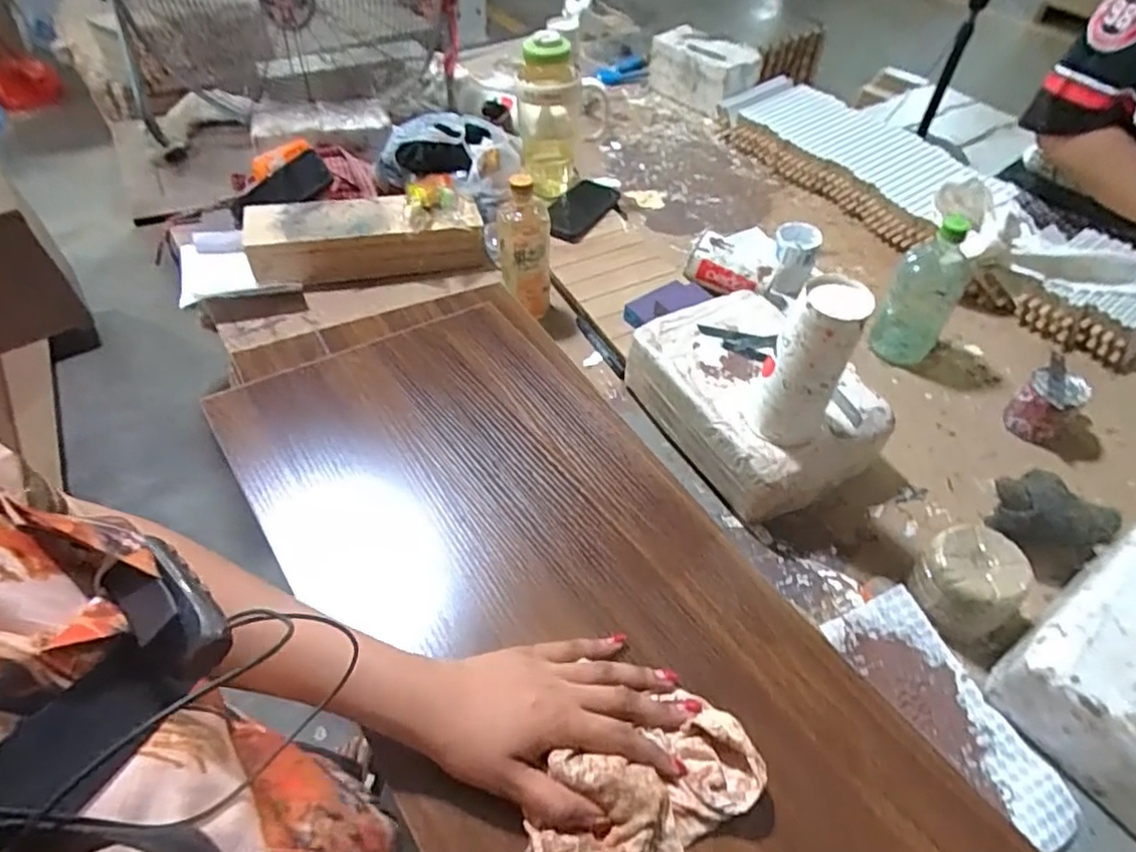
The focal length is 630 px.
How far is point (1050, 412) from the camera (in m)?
0.759
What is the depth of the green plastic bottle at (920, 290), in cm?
83.8
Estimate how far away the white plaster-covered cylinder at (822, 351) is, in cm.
63.2
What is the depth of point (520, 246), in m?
0.835
